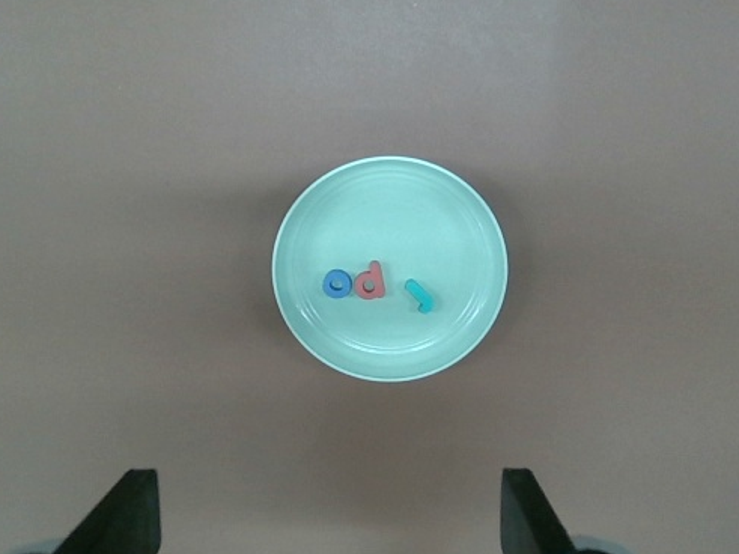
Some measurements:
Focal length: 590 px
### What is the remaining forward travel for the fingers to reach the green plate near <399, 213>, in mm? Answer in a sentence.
Looking down the gripper's axis, the fingertips are behind the green plate near <399, 213> by 344 mm.

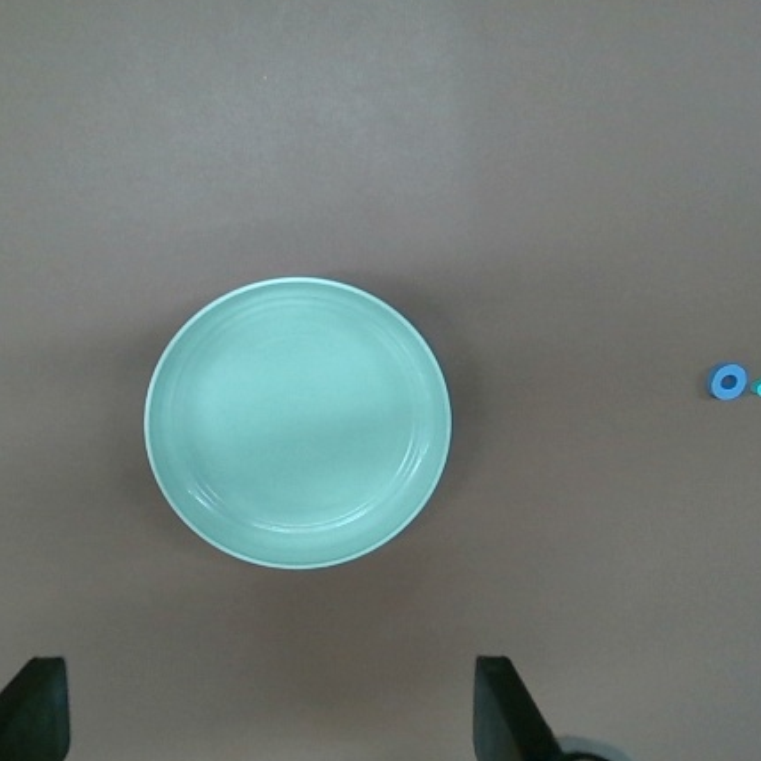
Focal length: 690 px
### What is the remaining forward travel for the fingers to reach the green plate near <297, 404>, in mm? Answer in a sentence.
Looking down the gripper's axis, the fingertips are behind the green plate near <297, 404> by 305 mm.

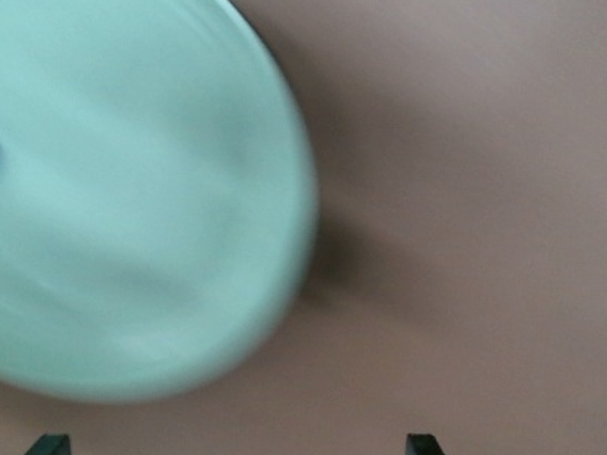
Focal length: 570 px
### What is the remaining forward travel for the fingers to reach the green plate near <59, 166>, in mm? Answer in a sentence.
Looking down the gripper's axis, the fingertips are behind the green plate near <59, 166> by 82 mm.

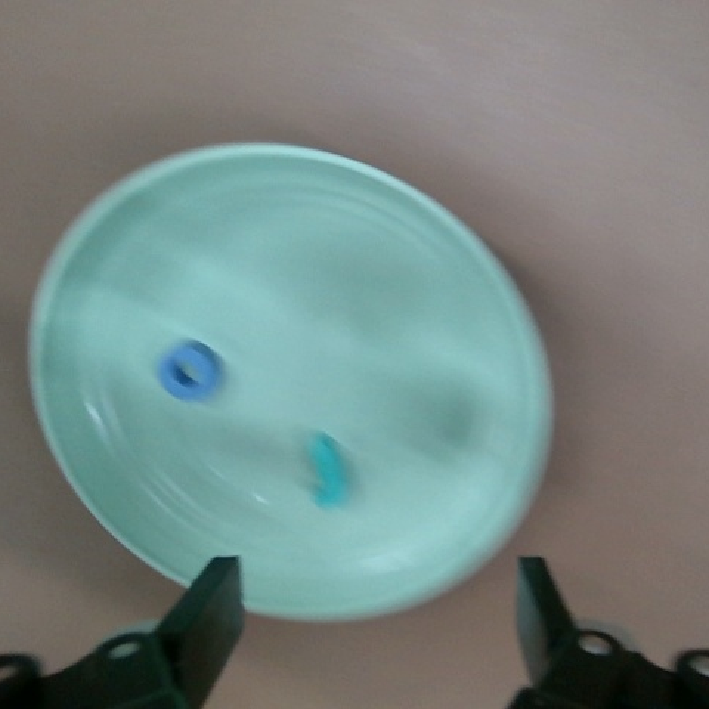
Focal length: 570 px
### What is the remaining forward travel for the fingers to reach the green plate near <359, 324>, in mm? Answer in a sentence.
Looking down the gripper's axis, the fingertips are behind the green plate near <359, 324> by 74 mm.

